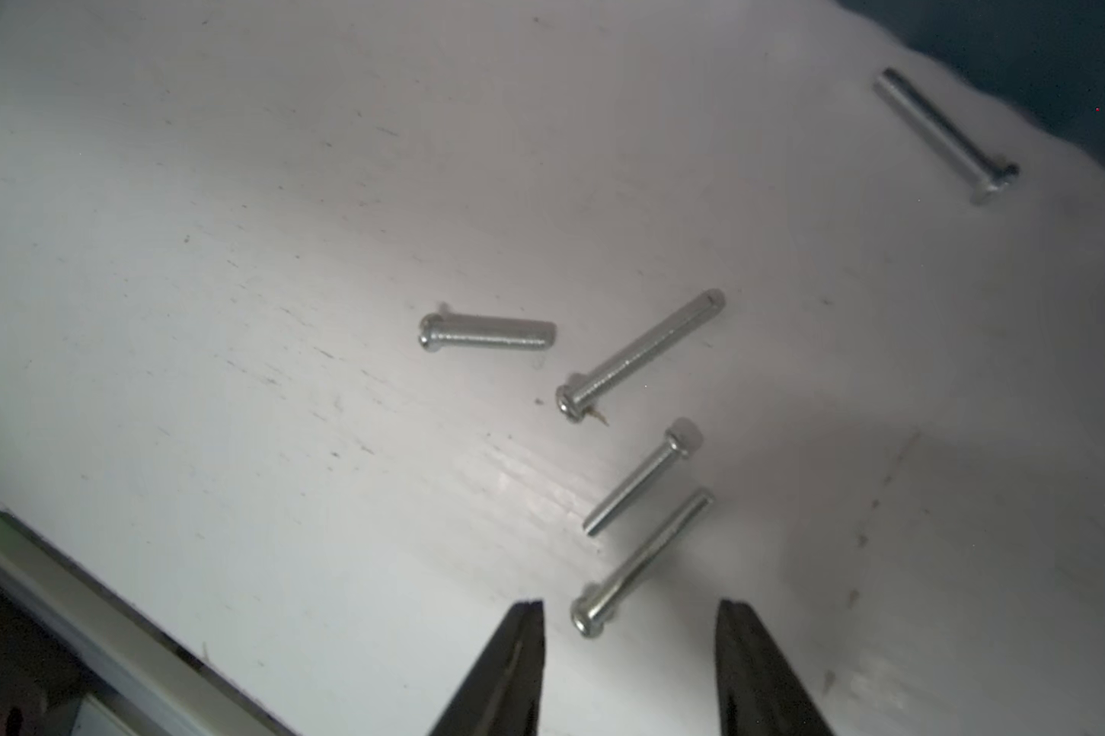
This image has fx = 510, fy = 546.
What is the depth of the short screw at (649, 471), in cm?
12.2
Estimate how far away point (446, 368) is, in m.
0.14
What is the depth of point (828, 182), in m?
0.12
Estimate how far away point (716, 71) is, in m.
0.12
